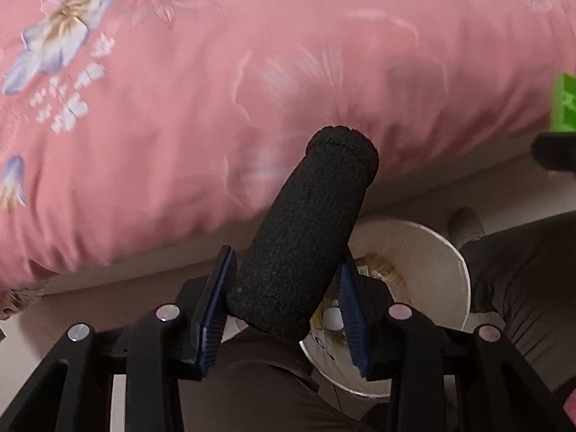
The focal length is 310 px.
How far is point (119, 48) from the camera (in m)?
0.216
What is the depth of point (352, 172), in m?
0.114
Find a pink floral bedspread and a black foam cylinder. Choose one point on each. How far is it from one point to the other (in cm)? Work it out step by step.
Pink floral bedspread: at (143, 80), depth ~ 19.2 cm
Black foam cylinder: at (299, 245), depth ~ 9.7 cm
Offset across the image ~ 13.9 cm
Depth offset = 19.2 - 9.7 = 9.5 cm
Distance = sqrt(offset across the image**2 + depth offset**2) = sqrt(13.9**2 + 9.5**2) = 16.8 cm
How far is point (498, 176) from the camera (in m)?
0.665
